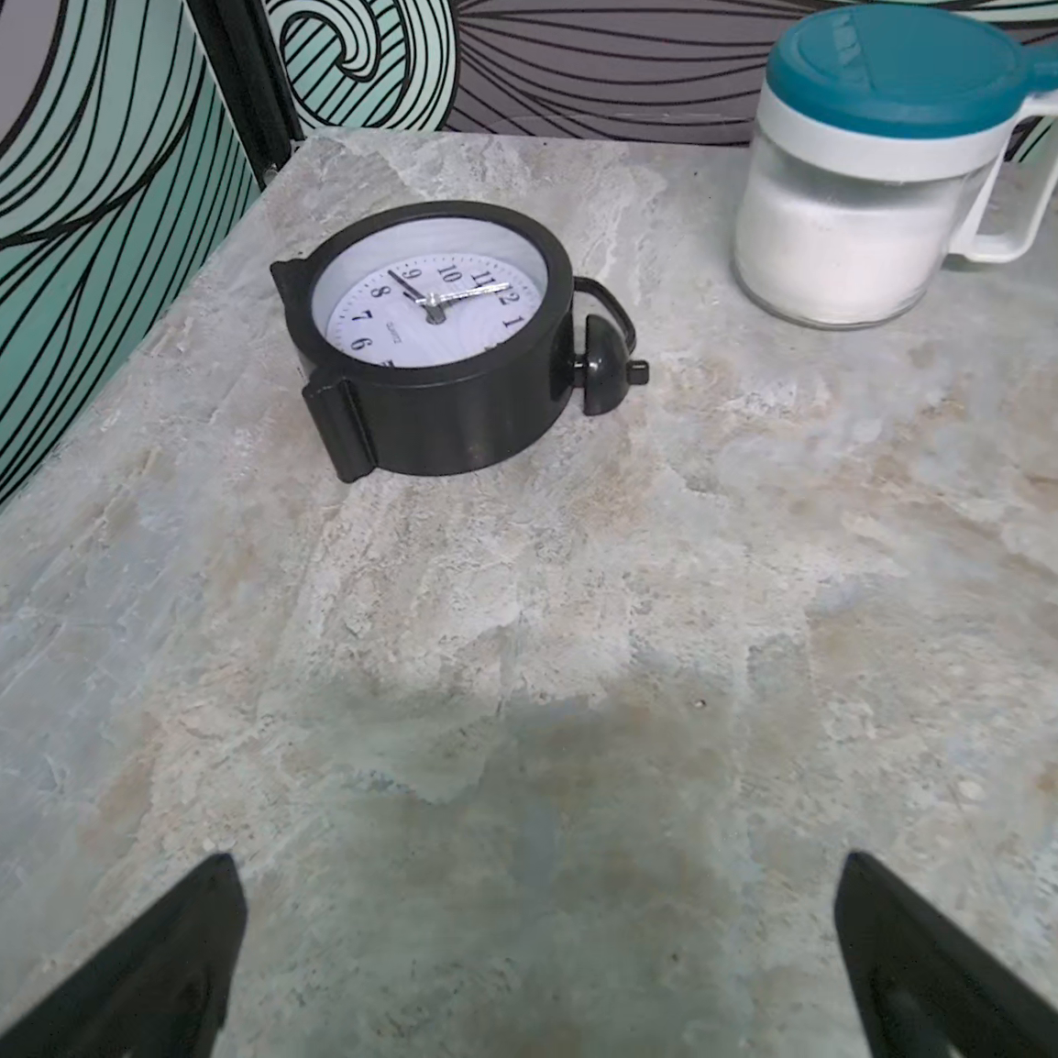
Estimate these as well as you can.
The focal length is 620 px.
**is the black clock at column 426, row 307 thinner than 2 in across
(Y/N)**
N.

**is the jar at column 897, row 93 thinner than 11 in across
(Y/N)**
Y.

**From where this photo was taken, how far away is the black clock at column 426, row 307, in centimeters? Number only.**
22.6

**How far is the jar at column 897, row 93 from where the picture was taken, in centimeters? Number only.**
20.0

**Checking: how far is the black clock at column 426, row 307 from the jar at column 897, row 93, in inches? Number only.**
6.7

